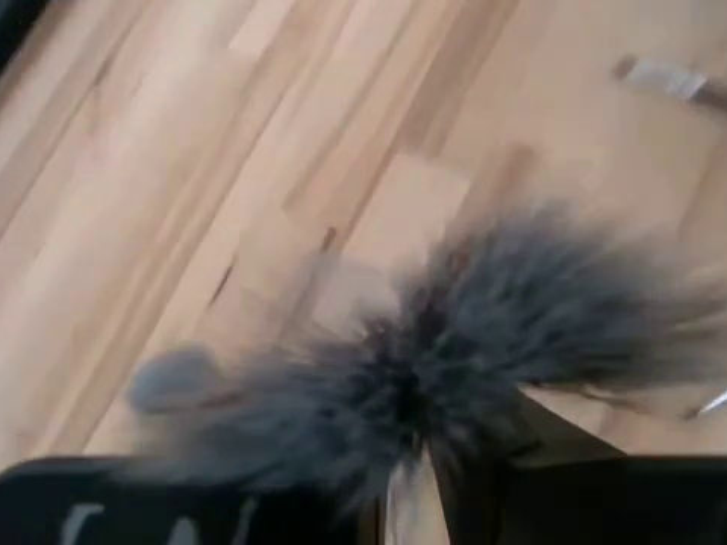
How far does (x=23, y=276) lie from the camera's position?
270 mm

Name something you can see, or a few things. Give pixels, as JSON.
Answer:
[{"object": "grey bristle tuft", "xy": [527, 327]}, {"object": "fluffy grey tuft", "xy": [483, 341]}]

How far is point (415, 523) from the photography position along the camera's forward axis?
0.210 metres

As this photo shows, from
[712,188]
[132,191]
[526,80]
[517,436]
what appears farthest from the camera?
[132,191]

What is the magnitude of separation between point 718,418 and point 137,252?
286 mm

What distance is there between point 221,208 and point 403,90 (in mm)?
115

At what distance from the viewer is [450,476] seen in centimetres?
8.0

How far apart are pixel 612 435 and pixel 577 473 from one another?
0.622 feet

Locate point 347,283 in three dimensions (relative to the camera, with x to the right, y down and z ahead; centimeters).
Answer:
(-0.8, 0.6, 24.1)

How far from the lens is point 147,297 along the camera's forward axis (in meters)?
0.255

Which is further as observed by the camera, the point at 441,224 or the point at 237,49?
the point at 237,49

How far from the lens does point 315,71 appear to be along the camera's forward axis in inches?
10.70

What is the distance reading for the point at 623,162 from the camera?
234 mm

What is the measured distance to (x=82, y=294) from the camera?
0.859 ft

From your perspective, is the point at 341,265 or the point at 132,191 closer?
the point at 341,265

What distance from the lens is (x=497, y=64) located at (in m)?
0.256

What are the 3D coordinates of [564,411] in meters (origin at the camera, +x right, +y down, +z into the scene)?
(0.087, 0.060, 0.212)

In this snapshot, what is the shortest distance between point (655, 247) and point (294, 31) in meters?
0.222
